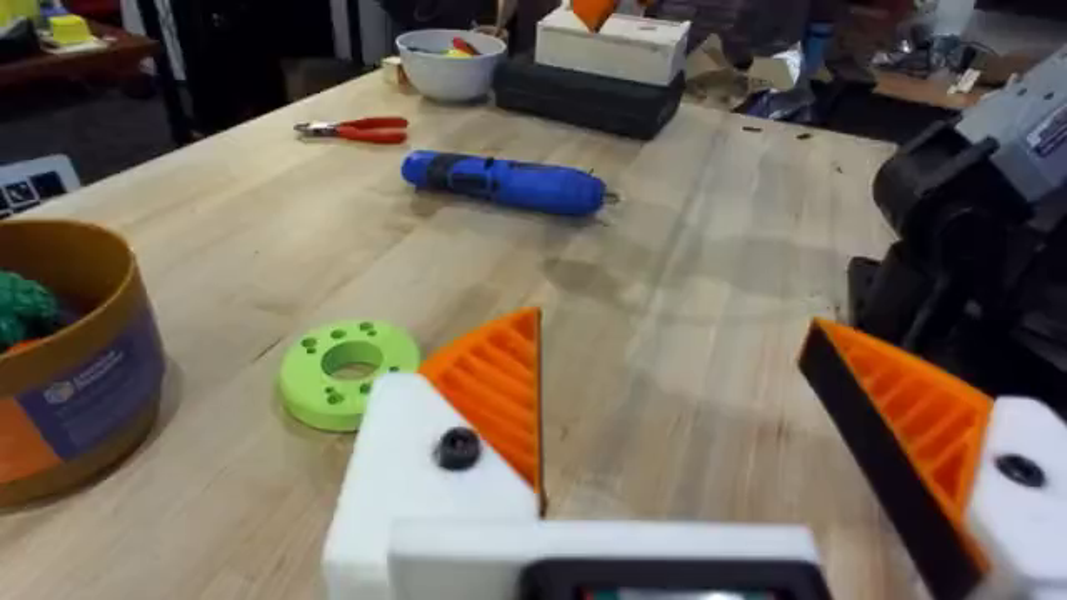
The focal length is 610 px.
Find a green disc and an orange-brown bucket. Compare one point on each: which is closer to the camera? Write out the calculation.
Green disc: at (349, 370), depth ≈ 40.2 cm
Orange-brown bucket: at (75, 360), depth ≈ 28.2 cm
Compare the depths: 28.2 < 40.2
Closer: orange-brown bucket
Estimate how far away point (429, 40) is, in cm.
88.8
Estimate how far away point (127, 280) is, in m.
0.304
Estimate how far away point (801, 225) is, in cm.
62.6
